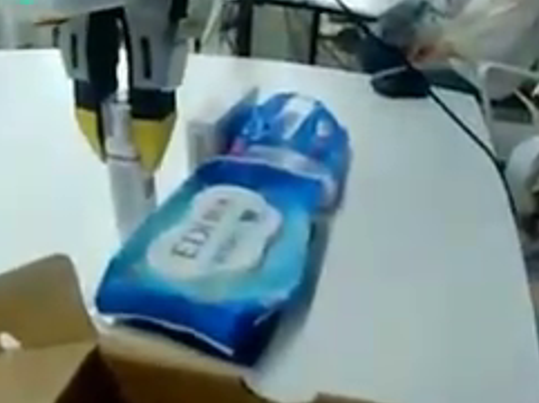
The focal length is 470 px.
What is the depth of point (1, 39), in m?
3.05
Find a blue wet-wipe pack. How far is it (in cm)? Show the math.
Position in the image: (218, 263)
Opposite edges: (144, 224), (309, 281)
Apparent span = √((309 - 144)² + (281 - 224)²) = 175 px
True span ≈ 12.1 cm
Distance from the camera = focal length · true span / apparent span = 470 · 12.1 / 175 = 32.5 cm
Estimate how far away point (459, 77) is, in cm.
151.8
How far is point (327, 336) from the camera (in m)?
0.30
